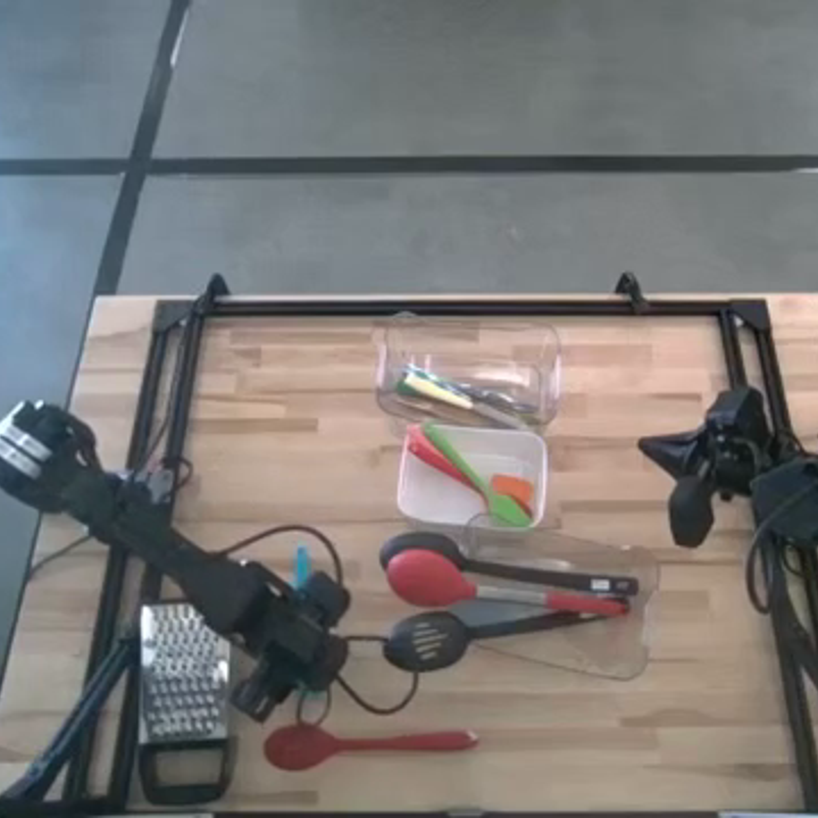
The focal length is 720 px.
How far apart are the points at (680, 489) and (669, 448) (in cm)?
8.0
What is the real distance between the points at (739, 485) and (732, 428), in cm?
7.3
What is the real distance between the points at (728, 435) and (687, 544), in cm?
11.3
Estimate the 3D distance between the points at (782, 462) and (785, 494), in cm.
8.3
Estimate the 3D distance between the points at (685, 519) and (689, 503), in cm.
1.7
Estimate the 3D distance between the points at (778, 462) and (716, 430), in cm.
6.8
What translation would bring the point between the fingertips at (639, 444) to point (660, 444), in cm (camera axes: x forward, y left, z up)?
-2.3, -1.5, 0.1
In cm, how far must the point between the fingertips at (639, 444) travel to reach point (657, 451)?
3.1
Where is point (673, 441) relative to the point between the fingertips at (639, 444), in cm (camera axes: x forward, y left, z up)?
-2.6, -2.8, 0.4
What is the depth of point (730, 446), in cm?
64.1
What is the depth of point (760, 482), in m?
0.67
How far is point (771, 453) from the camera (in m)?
0.67
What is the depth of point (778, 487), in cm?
59.1
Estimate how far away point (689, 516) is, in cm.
65.3
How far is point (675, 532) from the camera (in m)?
0.68
